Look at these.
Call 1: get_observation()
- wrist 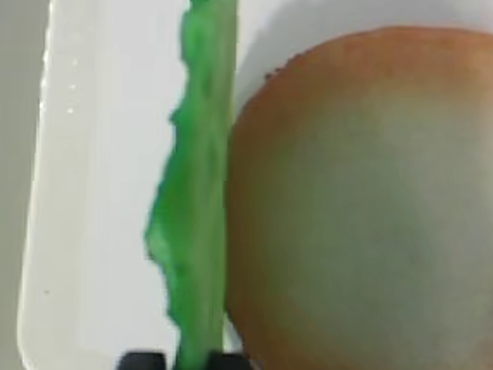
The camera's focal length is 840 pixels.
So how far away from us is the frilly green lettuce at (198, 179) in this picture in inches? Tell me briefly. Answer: 4.5in or so.
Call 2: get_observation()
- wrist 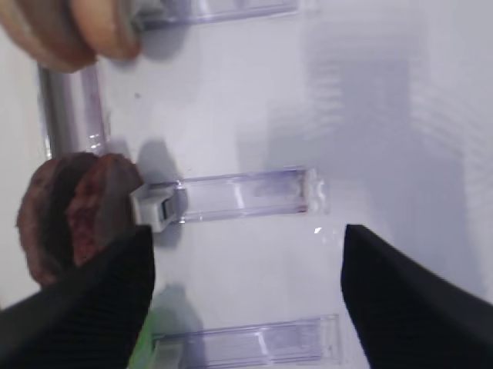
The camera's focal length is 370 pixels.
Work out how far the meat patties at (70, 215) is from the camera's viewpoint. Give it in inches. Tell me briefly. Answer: Approximately 8.0in.
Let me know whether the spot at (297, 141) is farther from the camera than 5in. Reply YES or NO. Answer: YES
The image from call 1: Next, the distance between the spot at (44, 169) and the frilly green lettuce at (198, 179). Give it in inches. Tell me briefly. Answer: roughly 6.0in
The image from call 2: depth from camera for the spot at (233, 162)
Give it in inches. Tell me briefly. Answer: 11.4in.
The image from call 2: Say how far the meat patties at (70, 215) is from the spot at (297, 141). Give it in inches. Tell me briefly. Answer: Looks like 6.4in.
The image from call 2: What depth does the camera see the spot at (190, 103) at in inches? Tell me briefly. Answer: I'd estimate 11.1in.
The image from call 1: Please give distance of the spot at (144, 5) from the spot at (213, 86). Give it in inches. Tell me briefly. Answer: About 4.8in.
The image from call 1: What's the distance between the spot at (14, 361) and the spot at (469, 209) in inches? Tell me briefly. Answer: roughly 5.9in
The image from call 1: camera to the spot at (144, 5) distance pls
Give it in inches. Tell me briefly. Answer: About 9.2in.
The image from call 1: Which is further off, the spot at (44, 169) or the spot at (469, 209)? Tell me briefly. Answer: The spot at (44, 169), I'd say.
